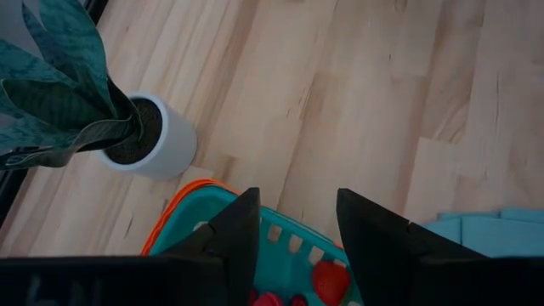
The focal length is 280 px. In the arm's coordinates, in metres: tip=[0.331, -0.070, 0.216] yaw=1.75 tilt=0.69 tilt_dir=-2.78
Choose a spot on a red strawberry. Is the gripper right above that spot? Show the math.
Red strawberry: pixel (329, 273)
Where the gripper would land: (309, 227)
Gap right in the picture ≈ 0.017 m
Gap up in the picture ≈ -0.041 m
Picture right, in the arm's axes = (cos(yaw), sin(yaw)) = (cos(1.75), sin(1.75)) = (-0.178, 0.984)
Picture up, in the arm's axes = (-sin(yaw), cos(yaw)) = (-0.984, -0.178)
Move = gap right * picture right + gap up * picture up = 0.017 * (-0.178, 0.984) + (-0.041) * (-0.984, -0.178) = (0.037, 0.024) m
Goal = tip + move = (0.331, -0.070) + (0.037, 0.024) = (0.368, -0.046) m
Length of the move = sqrt(0.037^2 + 0.024^2) = 0.044 m
Lined up (within 0.02 m)? 0.044 >= 0.02, so no
